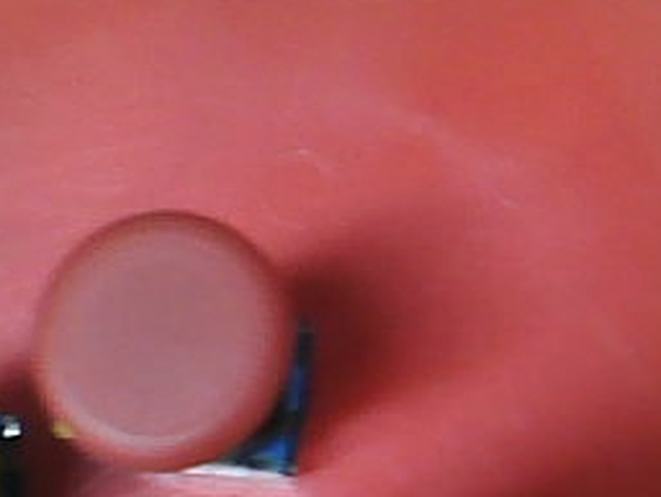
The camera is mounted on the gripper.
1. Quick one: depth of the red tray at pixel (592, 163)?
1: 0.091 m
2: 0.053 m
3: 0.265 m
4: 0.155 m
3
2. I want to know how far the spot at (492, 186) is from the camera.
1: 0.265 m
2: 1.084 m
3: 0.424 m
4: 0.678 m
1
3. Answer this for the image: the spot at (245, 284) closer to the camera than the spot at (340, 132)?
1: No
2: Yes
2
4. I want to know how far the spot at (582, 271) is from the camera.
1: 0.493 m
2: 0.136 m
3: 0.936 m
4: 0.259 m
4
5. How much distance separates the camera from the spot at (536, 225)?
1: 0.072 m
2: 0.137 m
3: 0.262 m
3
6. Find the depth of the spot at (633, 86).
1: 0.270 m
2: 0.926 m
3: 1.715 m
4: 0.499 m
1
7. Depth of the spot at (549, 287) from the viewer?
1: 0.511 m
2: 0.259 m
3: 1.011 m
2
